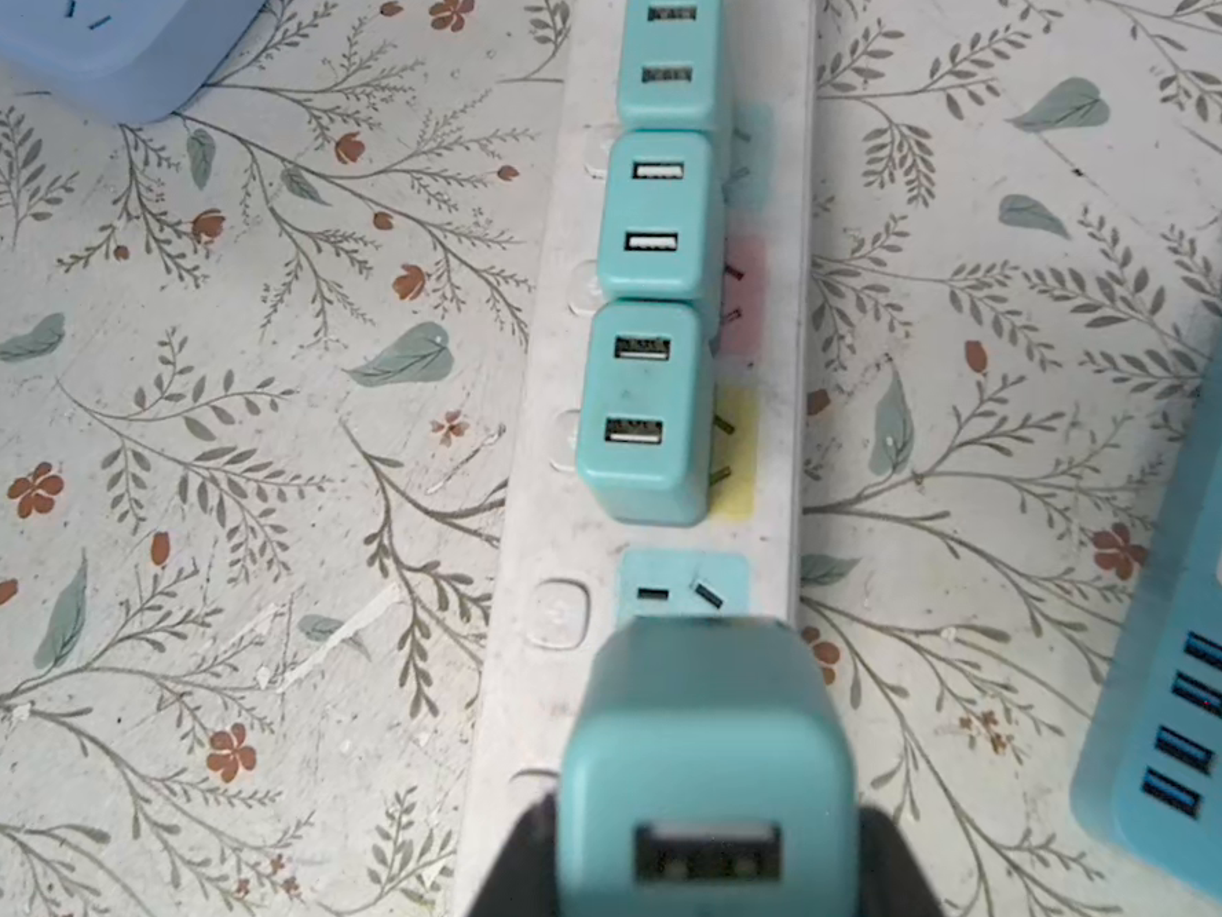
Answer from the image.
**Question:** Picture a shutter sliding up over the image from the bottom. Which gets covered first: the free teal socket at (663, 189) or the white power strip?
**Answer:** the white power strip

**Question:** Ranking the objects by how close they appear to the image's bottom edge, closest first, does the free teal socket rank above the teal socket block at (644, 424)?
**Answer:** no

